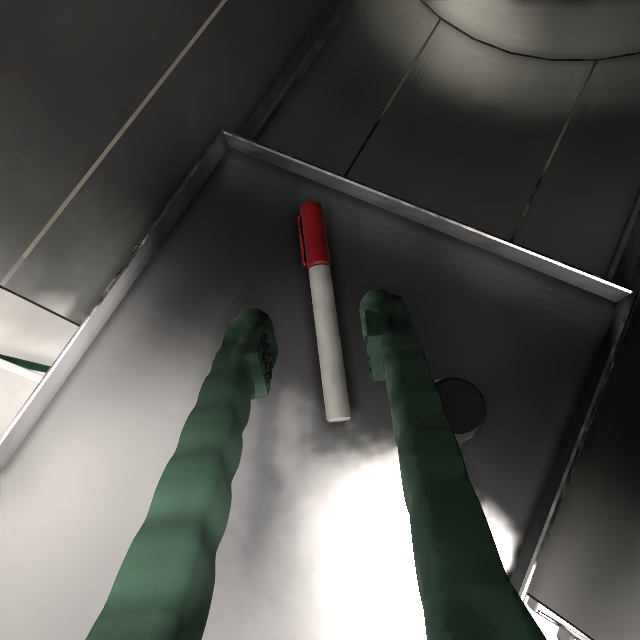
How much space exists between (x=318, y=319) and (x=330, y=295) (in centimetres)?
1.6

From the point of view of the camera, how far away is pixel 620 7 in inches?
12.48

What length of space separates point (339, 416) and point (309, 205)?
127mm

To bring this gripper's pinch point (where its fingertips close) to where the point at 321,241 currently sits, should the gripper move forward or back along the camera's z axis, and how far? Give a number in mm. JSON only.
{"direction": "forward", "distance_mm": 67}

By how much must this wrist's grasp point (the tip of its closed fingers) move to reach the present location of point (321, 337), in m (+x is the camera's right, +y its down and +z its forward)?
(0.002, 0.006, 0.050)

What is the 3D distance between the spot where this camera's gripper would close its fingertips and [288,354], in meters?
0.066

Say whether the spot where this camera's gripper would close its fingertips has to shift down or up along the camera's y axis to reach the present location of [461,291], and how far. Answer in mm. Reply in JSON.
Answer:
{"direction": "up", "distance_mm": 20}

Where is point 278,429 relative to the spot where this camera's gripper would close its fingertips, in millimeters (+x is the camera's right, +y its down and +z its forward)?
(-22, 57, 49)

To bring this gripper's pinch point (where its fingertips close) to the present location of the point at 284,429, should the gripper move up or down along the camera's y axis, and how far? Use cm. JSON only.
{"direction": "down", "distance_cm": 5.7}

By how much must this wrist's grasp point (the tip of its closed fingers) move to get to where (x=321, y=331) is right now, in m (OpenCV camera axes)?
(0.002, 0.003, 0.051)

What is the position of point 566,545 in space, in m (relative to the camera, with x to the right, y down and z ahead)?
(0.121, 0.110, 0.198)

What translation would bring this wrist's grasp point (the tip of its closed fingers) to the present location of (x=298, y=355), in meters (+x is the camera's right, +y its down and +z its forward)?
(-0.012, 0.017, 0.061)

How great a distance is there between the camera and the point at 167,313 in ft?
0.827

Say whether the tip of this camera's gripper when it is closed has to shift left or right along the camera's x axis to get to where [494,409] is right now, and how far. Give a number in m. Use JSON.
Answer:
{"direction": "right", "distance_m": 0.093}

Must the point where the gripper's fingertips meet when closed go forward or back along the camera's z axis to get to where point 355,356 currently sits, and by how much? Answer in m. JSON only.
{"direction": "forward", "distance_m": 0.056}

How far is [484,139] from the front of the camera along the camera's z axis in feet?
1.182

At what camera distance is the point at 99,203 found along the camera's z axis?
258 mm

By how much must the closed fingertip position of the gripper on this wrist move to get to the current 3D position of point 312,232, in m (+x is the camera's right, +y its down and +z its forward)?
(-0.004, -0.056, 0.069)

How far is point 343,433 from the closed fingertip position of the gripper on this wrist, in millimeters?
74
